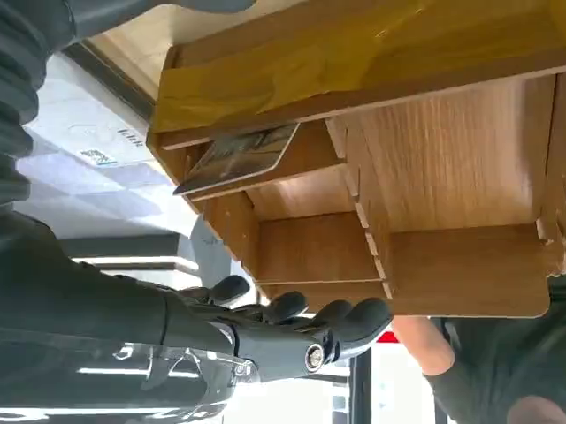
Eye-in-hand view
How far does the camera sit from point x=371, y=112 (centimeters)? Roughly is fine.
21
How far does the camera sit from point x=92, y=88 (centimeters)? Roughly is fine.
23
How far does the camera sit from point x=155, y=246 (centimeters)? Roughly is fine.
323
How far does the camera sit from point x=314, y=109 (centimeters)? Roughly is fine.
17
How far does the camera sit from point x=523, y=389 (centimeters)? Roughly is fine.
77
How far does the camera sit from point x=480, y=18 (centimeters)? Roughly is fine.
15
